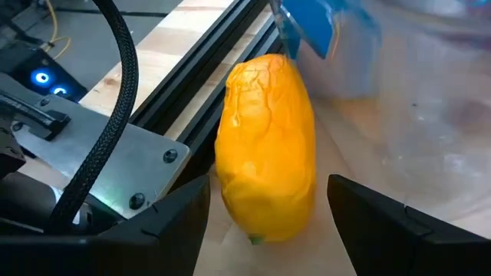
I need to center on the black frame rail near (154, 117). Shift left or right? Left.
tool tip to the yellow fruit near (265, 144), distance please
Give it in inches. About 0.7 inches.
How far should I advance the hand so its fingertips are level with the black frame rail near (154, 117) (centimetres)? About 8.1 centimetres.
